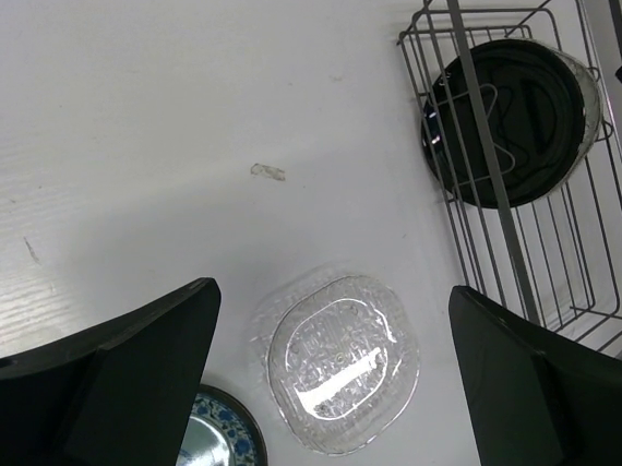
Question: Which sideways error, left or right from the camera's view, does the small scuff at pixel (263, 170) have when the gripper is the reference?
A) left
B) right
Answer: A)

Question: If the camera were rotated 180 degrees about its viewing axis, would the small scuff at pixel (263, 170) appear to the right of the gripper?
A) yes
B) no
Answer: A)

